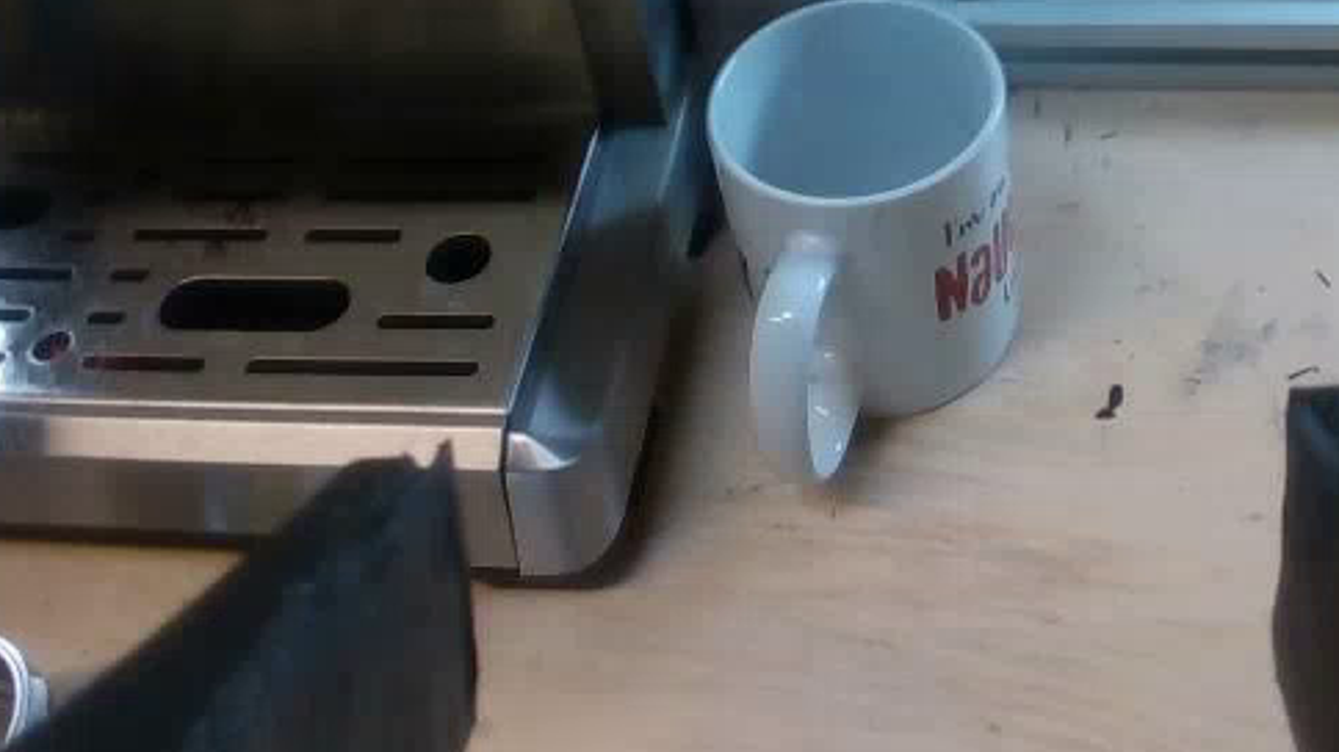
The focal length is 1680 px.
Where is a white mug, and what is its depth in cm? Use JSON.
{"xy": [856, 211], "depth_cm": 43.3}
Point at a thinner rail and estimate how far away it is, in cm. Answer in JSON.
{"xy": [1301, 4], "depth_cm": 55.1}
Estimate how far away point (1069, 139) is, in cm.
56.3
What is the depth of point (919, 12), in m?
0.479
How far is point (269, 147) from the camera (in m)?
0.530
